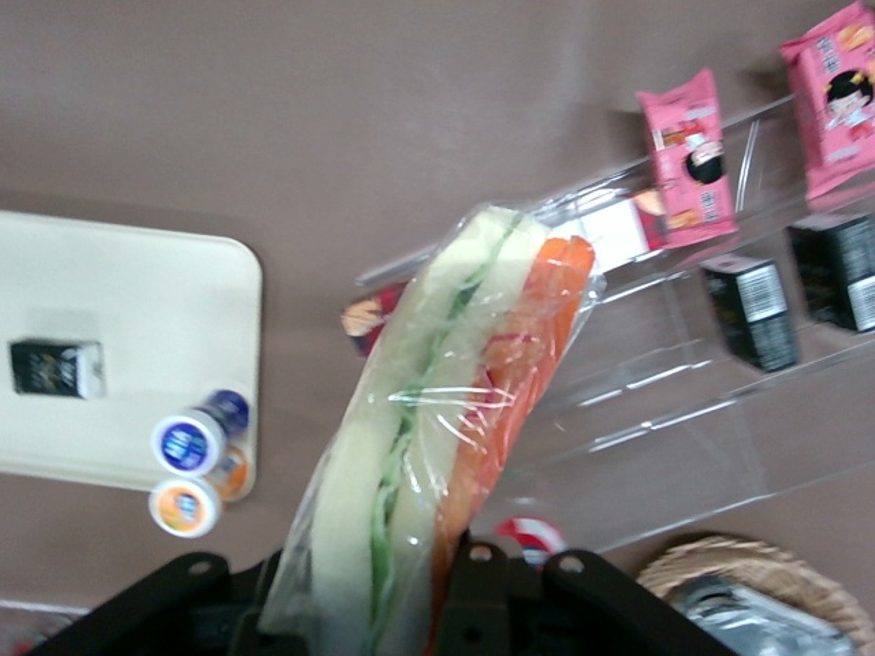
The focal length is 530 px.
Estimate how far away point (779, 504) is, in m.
0.510
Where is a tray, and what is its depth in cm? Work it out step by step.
Position in the image: (110, 287)
Endpoints: (124, 486), (131, 228)
Size in pixels = √((131 - 124)² + (486 - 228)²) = 258 px
Real size ≈ 26.7 cm
Depth = focal length × real size / size in pixels = 530 × 26.7 / 258 = 54.8 cm
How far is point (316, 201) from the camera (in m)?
0.480
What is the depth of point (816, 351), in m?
0.479
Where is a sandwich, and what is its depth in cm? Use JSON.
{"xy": [438, 438], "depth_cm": 12.5}
